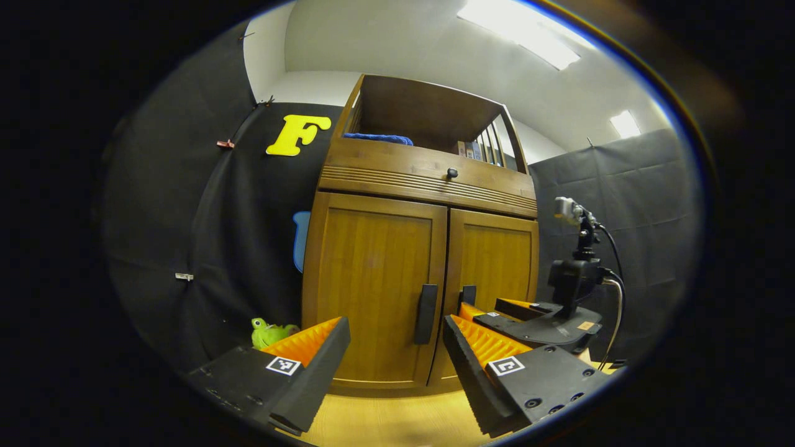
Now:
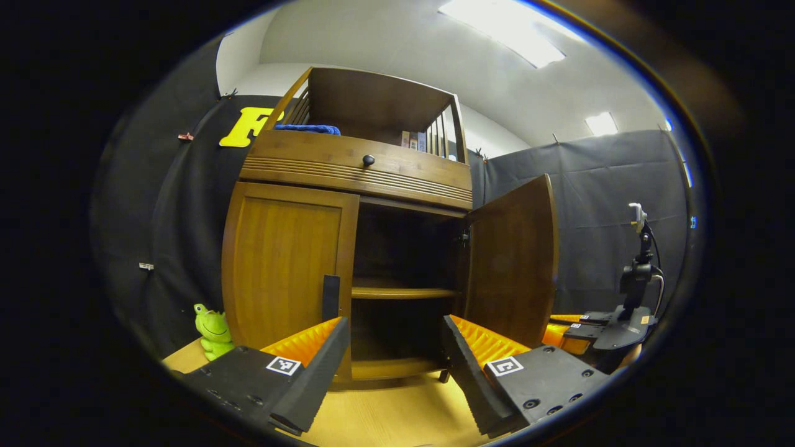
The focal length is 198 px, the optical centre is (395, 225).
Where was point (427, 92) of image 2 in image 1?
[478, 102]
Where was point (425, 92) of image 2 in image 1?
[477, 102]
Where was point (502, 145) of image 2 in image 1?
[539, 150]
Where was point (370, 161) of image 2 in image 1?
[453, 174]
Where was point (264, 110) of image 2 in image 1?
[309, 118]
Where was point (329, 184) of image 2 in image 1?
[417, 195]
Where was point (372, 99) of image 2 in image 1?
[426, 109]
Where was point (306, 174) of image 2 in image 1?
[394, 185]
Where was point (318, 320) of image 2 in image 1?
[407, 329]
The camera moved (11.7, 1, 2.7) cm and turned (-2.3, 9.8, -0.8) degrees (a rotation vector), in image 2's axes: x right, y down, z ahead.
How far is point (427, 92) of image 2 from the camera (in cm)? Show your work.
Same point in image 1: (478, 102)
Lens distortion: too large to triangulate
Estimated depth ≈ 64.6 cm
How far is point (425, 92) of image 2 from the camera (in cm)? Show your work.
Same point in image 1: (477, 102)
Lens distortion: too large to triangulate
Estimated depth ≈ 64.2 cm
